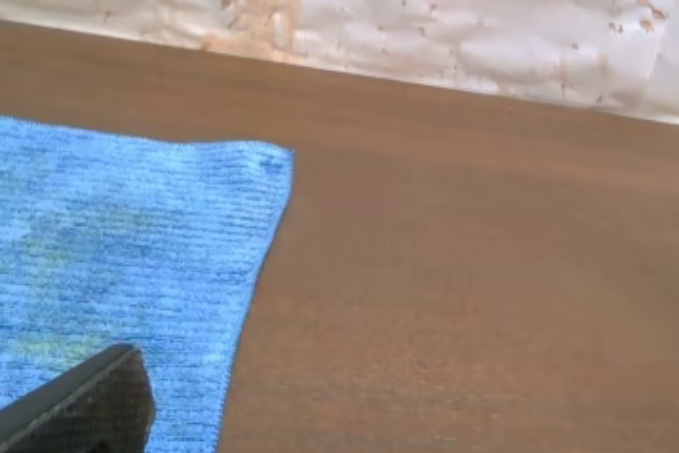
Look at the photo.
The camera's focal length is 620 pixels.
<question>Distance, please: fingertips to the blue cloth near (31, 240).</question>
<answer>about 32.9 cm</answer>
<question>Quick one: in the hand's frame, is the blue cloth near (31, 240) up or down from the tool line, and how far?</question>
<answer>down: 12.3 cm</answer>
